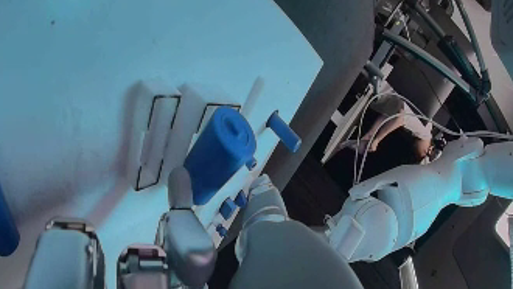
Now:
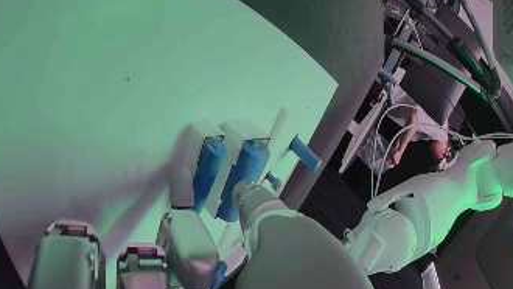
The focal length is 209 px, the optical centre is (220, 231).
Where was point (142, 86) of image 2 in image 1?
[76, 31]
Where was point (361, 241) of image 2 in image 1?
[341, 228]
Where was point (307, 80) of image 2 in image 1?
[288, 50]
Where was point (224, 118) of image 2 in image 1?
[186, 80]
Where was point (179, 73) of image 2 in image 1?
[124, 18]
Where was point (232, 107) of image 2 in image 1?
[195, 67]
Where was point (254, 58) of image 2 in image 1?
[223, 11]
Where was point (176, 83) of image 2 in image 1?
[121, 29]
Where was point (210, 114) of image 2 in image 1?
[167, 71]
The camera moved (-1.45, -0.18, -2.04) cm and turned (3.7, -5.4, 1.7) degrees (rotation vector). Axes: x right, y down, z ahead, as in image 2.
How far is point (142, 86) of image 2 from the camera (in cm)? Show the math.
In image 1: (76, 31)
Lens distortion: too large to triangulate
Estimated depth ≈ 8.2 cm
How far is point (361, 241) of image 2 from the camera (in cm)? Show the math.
In image 1: (341, 228)
Lens distortion: too large to triangulate
Estimated depth ≈ 28.6 cm
